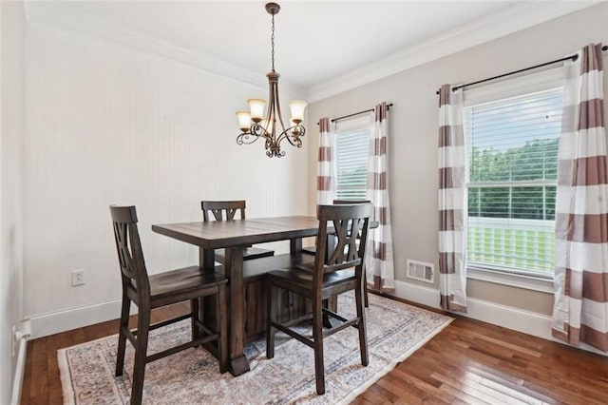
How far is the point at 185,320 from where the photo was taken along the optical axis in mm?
2525

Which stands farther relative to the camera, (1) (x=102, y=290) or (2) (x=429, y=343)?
(1) (x=102, y=290)

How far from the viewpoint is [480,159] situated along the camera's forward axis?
103 inches

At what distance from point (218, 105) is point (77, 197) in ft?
5.48

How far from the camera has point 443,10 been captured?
236cm

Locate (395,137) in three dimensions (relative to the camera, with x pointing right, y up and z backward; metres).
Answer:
(0.99, 0.71, -3.18)

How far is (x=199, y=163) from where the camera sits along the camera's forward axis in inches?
125

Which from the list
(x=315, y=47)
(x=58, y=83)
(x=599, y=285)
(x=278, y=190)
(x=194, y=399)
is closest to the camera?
(x=194, y=399)

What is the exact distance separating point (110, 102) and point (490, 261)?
11.9ft

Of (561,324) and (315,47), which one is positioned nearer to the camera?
(561,324)

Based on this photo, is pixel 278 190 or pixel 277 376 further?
pixel 278 190

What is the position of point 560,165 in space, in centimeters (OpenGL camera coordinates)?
(185, 26, -212)

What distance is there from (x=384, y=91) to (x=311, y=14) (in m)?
1.26

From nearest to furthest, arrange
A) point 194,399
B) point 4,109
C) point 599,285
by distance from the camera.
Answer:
point 4,109 → point 194,399 → point 599,285

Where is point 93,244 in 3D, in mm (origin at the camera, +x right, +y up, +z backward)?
(-1802, -362, -2508)

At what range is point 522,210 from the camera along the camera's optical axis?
7.88 ft

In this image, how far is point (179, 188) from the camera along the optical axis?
301 centimetres

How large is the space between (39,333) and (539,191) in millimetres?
4046

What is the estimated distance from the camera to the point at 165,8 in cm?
232

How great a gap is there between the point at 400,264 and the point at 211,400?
2232mm

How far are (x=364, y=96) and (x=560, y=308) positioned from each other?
8.89 feet

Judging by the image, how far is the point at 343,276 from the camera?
6.25 ft

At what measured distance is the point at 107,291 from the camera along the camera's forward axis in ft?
8.51
